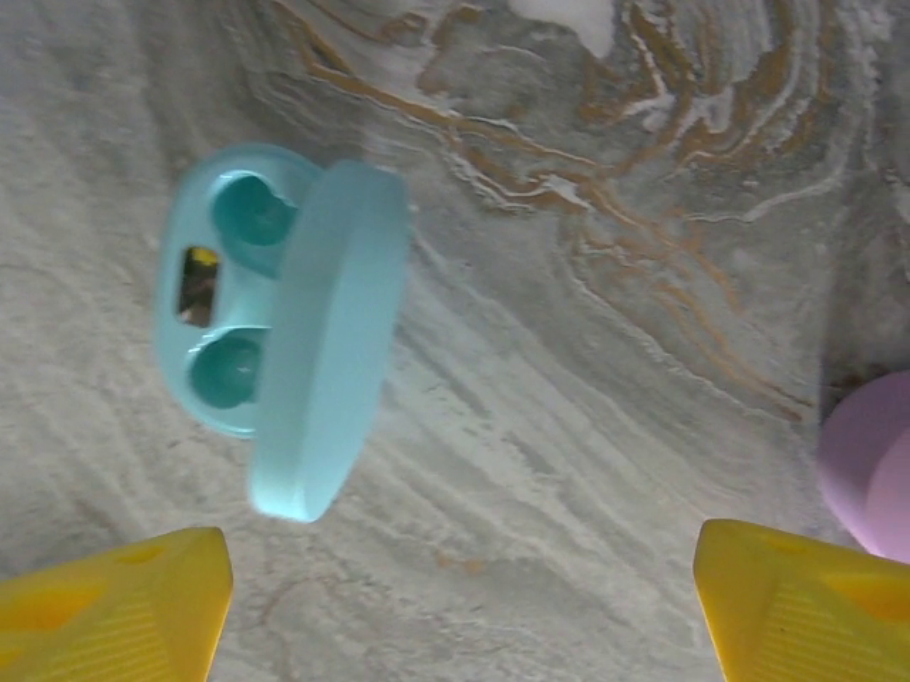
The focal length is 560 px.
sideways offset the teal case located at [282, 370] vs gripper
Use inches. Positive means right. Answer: -1
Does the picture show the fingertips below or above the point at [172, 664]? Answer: above
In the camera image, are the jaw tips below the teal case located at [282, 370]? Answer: yes
